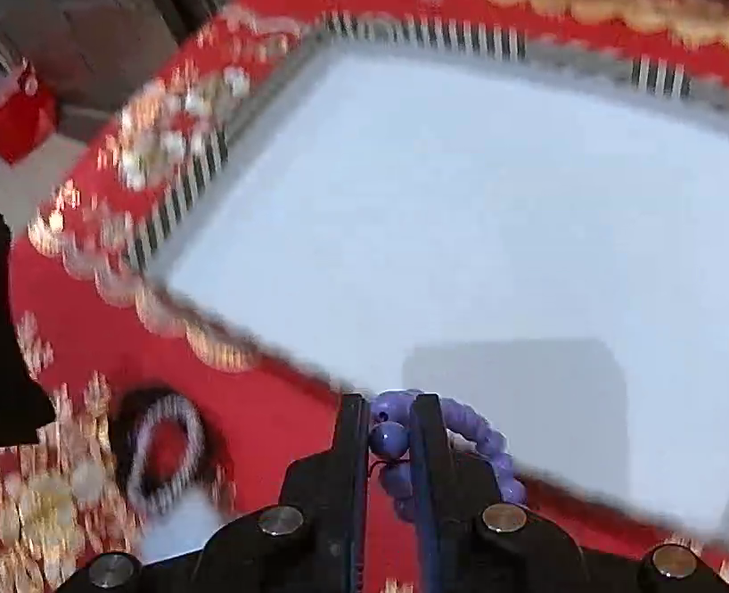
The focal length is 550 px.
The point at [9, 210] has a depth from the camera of 196.8 centimeters.
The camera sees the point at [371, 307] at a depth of 27.0 centimeters.
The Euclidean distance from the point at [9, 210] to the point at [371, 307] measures 230.5 centimeters.
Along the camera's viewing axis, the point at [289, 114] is 36.1 centimeters out.
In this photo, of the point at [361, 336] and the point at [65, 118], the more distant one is the point at [65, 118].
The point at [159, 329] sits 30.5 centimeters from the camera.
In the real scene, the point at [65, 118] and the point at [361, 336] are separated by 245.9 centimeters, point to point.
